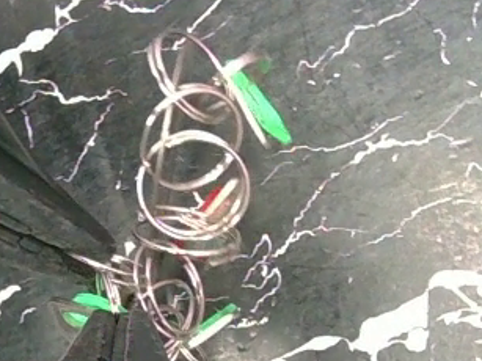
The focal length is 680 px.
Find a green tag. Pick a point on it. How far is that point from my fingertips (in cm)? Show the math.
Where the fingertips would meet: at (117, 324), depth ≈ 14.9 cm
Green tag: at (261, 107), depth ≈ 25.9 cm
Ahead = object depth − fingertip depth = 25.9 − 14.9 = 11.0 cm
Right of the fingertips ≈ 4.9 cm
Down from the fingertips ≈ -6.9 cm
Distance = √(ahead² + right² + down²) = √(11.0² + 4.9² + (-6.9)²) = 13.9 cm
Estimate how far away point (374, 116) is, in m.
0.246
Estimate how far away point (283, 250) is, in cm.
25.5
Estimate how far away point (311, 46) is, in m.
0.254
